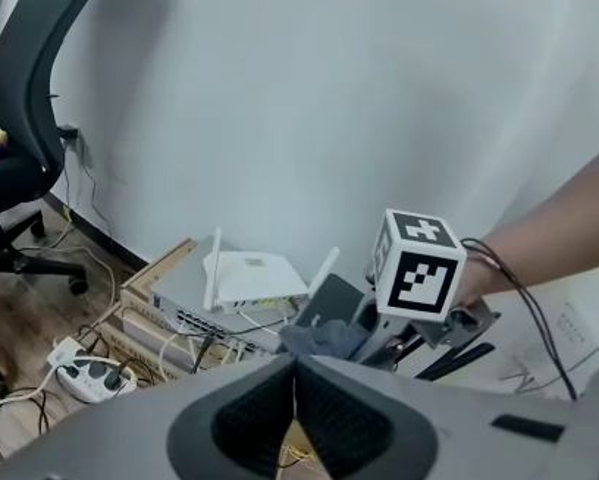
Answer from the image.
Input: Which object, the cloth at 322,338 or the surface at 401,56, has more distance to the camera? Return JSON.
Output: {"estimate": "surface at 401,56"}
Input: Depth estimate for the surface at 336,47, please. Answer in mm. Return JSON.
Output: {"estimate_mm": 331}
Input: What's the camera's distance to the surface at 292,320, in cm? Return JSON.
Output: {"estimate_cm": 36.1}
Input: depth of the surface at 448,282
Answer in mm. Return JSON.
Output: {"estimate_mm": 165}
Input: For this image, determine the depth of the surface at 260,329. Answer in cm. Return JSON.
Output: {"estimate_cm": 33.3}
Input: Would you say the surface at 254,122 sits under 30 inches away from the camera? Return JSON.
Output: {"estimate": true}
